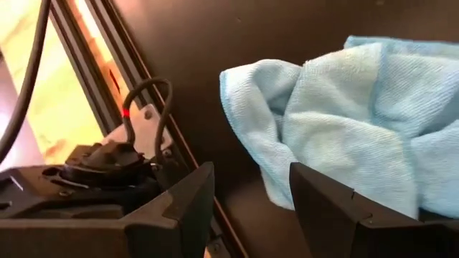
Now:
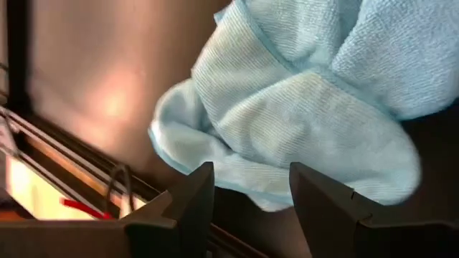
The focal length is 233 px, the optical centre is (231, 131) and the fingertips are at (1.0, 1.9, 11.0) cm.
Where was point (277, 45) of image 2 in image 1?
[378, 96]
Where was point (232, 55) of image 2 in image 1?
[347, 77]
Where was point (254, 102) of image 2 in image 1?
[333, 121]
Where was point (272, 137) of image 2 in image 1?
[325, 154]
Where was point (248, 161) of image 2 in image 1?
[294, 157]
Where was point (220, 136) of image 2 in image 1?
[282, 123]
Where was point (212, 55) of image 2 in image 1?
[333, 65]
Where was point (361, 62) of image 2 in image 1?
[433, 154]
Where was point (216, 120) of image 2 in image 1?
[291, 110]
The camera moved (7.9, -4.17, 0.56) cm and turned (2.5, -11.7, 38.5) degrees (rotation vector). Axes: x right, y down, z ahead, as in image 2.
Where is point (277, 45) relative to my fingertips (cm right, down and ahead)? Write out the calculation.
Same point in image 1: (378, 96)
Lens distortion: small
With the camera's turn undone = (378, 96) rotated by (-2.5, 11.7, -38.5) degrees = (387, -10)
Shift in x = 387 − 277 = 110 px
Pixels from centre = 387 − 231 = 156 px
Depth = (focal length × move right − pixels from centre × move ahead) / shift = (233 × 7.9 − 156 × 0.56) / 110 = (1840.7 − 87.36) / 110 = 1753.34 / 110 = 15.9 cm
Right of the camera = (x − centre x) × depth / focal length = (277 − 231) × 15.9 / 233 = 3.1 cm
Down from the camera = (y − centre y) × depth / focal length = (45 − 131) × 15.9 / 233 = -5.9 cm
Offset = (right, down, depth) − fingertips = (3.1, -5.9, 15.9) − (1.0, 1.9, 11.0) = (2.1, -7.8, 4.9) cm
Between the fingers? no
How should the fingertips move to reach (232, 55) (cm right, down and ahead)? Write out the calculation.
Same point in image 1: (347, 77)
Lens distortion: small
With the camera's turn undone = (347, 77) rotated by (-2.5, 11.7, -38.5) degrees = (343, 0)
Shift in x = 343 − 232 = 111 px
Pixels from centre = 343 − 231 = 112 px
Depth = (focal length × move right − pixels from centre × move ahead) / shift = (233 × 7.9 − 112 × 0.56) / 111 = (1840.7 − 62.72) / 111 = 1777.98 / 111 = 16.0 cm
Right of the camera = (x − centre x) × depth / focal length = (232 − 231) × 16.0 / 233 = 0.1 cm
Down from the camera = (y − centre y) × depth / focal length = (55 − 131) × 16.0 / 233 = -5.2 cm
Offset = (right, down, depth) − fingertips = (0.1, -5.2, 16.0) − (1.0, 1.9, 11.0) = (-0.9, -7.1, 5.0) cm
Between the fingers? no
